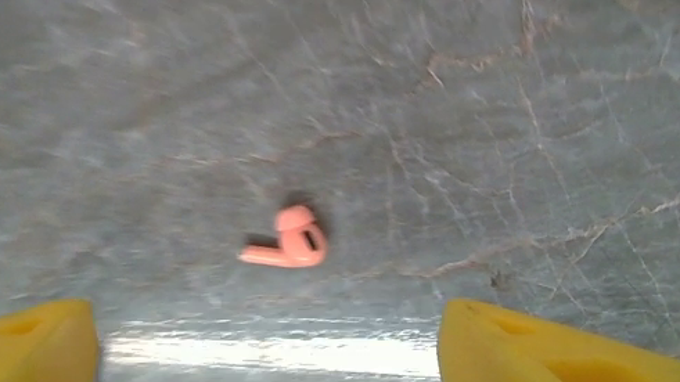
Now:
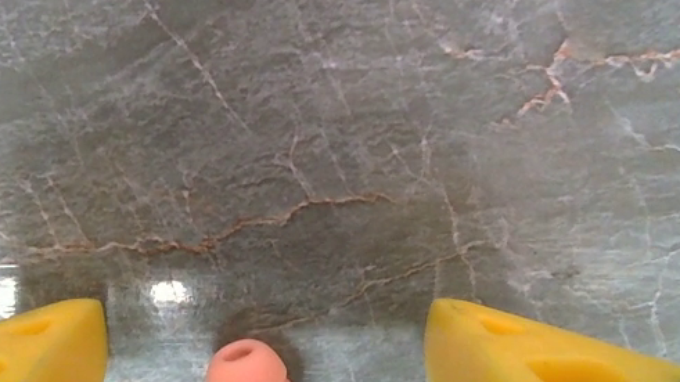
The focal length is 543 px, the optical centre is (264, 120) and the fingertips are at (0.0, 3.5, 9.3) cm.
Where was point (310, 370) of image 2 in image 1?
[330, 227]
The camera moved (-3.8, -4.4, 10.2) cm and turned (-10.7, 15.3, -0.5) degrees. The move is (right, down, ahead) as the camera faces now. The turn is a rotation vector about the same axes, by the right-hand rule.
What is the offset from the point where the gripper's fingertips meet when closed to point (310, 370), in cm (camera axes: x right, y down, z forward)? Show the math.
In image 1: (330, 227)
Lens distortion: small
Without the rotation = (330, 227) rotated by (10.7, -15.3, 0.5) degrees = (183, 124)
Shift in y = 124 - 370 = -246 px
Pixels from centre = 124 - 120 = 4 px
Depth = (focal length * move down - pixels from centre * move ahead) / shift = (543 * (-4.4) - 4 * 10.2) / (-246) = (-2389.2 - 40.8) / (-246) = -2430 / (-246) = 9.9 cm
Right of the camera = (x - centre x) * depth / focal length = (310 - 264) * 9.9 / 543 = 0.8 cm
Down from the camera = (y - centre y) * depth / focal length = (370 - 120) * 9.9 / 543 = 4.6 cm
From the fingertips = (right, down, depth) - fingertips = (0.8, 4.6, 9.9) - (0.0, 3.5, 9.3) = (0.8, 1.1, 0.6) cm
Would closing now pinch that exact spot? maybe
